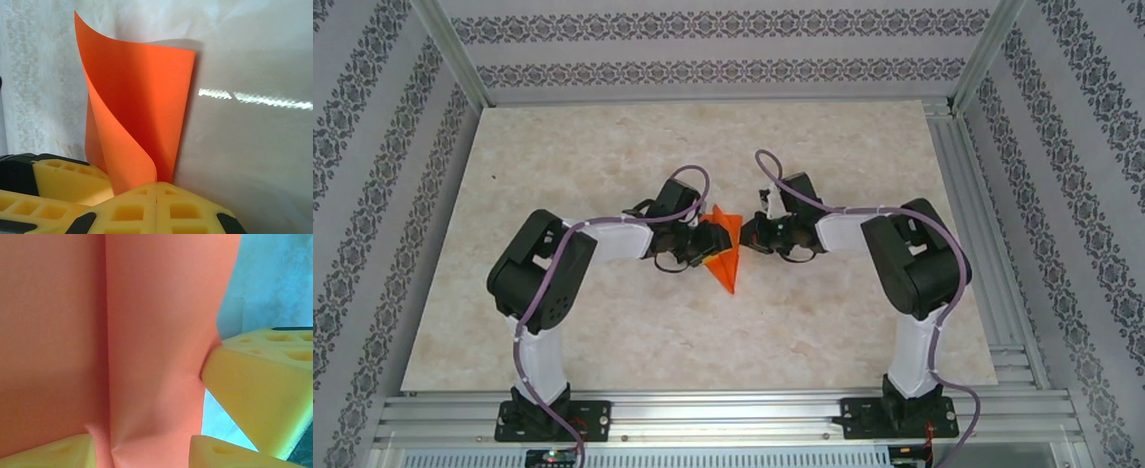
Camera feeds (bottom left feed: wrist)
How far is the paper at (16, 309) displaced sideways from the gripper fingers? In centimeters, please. left by 2.9
